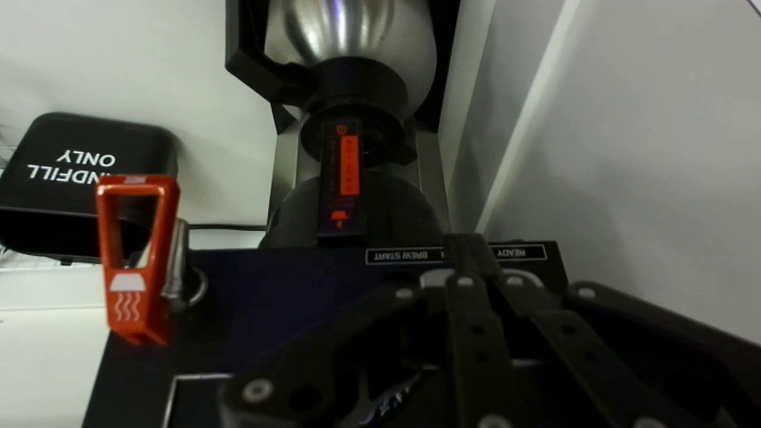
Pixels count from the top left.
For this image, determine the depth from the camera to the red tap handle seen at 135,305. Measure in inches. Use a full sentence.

The depth of the red tap handle seen at 135,305 is 6.2 in.

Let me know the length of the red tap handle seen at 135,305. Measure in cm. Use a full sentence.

The maximum extent of the red tap handle seen at 135,305 is roughly 6.5 cm.

